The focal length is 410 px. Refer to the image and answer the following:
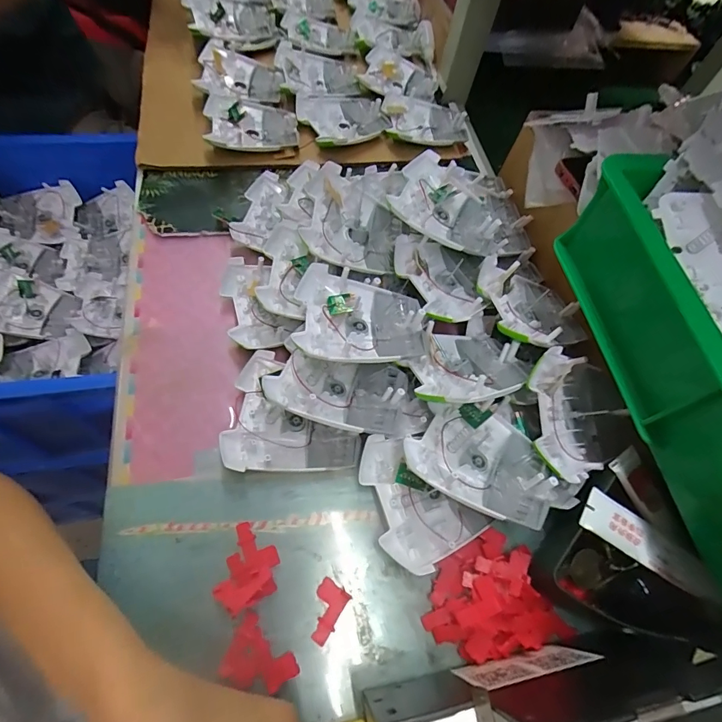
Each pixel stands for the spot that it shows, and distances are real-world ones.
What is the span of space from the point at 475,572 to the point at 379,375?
167 millimetres

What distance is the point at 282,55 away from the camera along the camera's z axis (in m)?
0.55

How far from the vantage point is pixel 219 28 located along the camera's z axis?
0.57m

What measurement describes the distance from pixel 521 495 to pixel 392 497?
0.312 feet

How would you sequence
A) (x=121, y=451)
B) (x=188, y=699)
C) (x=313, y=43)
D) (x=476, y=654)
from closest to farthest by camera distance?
1. (x=188, y=699)
2. (x=476, y=654)
3. (x=121, y=451)
4. (x=313, y=43)

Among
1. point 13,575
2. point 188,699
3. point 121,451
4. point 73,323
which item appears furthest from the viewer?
point 73,323

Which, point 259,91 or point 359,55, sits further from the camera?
point 359,55

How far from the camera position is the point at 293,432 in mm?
345

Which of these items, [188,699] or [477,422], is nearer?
[188,699]

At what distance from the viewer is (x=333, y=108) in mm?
543

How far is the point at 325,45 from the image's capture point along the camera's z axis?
0.61 metres

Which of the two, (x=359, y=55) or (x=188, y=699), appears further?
(x=359, y=55)

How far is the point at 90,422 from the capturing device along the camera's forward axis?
50.0 cm

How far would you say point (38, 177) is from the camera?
60.8cm

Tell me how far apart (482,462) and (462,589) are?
0.09 m

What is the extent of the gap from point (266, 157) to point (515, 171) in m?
0.29

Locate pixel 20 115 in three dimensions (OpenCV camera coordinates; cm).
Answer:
(-62.9, -45.4, 76.6)

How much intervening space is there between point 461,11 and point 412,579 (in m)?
0.63

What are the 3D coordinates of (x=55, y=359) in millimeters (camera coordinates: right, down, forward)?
(-371, -2, 503)

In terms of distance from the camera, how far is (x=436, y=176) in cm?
43.2

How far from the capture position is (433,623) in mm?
294

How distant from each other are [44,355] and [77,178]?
290 millimetres

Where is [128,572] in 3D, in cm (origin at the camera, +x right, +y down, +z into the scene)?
(-16.5, 15.0, 29.4)
